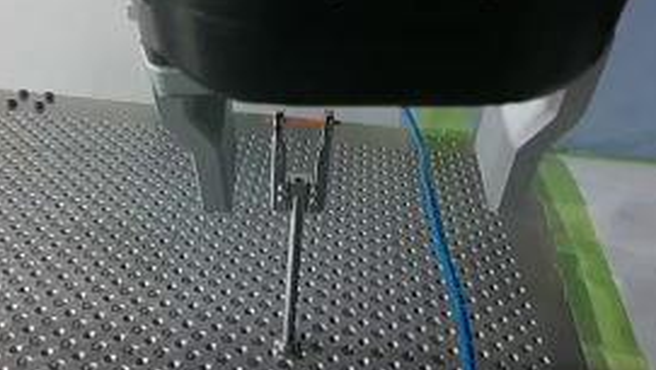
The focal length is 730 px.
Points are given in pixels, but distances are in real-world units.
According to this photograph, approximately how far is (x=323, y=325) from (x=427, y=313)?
78 mm

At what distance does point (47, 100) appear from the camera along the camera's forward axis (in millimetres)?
820

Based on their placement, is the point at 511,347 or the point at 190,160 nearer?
the point at 511,347

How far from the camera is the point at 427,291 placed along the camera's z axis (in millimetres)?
554

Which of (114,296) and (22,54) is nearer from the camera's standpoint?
(114,296)

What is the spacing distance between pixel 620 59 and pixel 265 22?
103.2 cm

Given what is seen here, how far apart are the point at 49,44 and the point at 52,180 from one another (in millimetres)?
700

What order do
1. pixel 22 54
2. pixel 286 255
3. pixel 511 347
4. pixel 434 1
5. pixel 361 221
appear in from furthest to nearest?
pixel 22 54
pixel 361 221
pixel 286 255
pixel 511 347
pixel 434 1

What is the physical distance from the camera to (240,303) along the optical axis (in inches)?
20.73

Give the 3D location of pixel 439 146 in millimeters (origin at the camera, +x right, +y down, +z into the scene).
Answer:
(120, -42, 799)

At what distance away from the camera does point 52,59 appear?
4.211 ft

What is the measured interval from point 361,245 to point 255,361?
6.43 inches

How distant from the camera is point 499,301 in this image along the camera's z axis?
21.74 inches

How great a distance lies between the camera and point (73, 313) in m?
0.500

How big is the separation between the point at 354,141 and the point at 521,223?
20.9 cm

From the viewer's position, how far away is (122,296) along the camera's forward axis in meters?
0.519

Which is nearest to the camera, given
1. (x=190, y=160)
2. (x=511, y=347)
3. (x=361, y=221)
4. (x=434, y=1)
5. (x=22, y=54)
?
(x=434, y=1)

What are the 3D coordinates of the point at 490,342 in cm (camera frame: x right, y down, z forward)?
(11.0, 10.7, 50.8)

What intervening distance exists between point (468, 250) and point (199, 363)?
25.2 centimetres

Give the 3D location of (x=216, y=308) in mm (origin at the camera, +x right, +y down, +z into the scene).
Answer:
(-78, 87, 517)

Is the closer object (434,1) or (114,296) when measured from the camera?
(434,1)

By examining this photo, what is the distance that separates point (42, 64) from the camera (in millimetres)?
1288

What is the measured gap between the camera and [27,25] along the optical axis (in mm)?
1255
